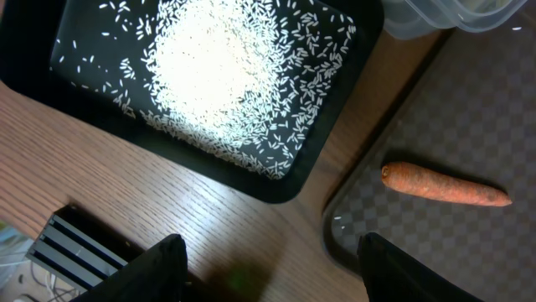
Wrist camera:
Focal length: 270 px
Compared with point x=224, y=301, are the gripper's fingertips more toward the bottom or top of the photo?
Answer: top
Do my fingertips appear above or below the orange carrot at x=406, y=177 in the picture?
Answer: below
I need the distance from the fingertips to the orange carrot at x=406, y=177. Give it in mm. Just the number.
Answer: 190
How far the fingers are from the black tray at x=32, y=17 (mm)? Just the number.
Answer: 276
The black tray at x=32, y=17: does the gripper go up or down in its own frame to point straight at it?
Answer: up
